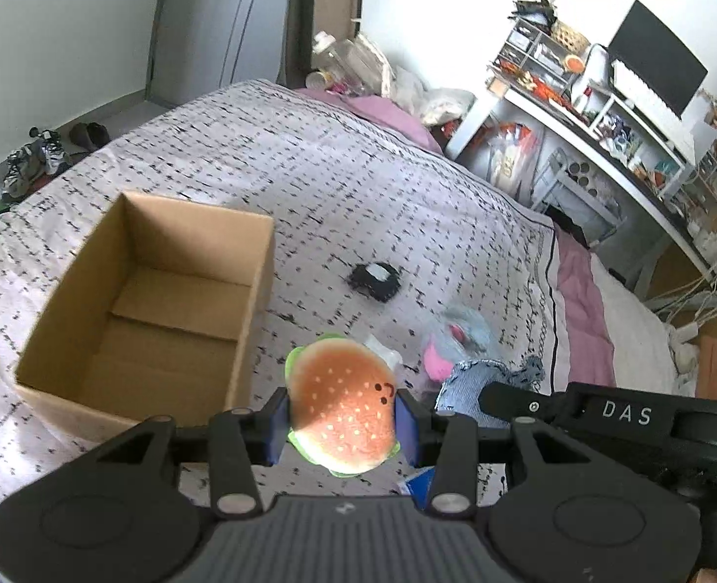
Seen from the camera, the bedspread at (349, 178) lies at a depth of 56.6 cm.
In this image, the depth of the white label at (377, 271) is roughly 40.4 cm.
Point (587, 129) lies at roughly 74.4 cm from the camera.
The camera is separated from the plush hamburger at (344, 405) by 13.0 cm.
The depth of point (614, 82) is 66.8 cm.
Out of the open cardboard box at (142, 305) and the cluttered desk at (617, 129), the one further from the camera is the cluttered desk.
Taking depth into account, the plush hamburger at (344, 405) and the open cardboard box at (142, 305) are 26.5 cm apart.
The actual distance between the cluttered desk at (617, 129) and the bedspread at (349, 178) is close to 89.3 cm.
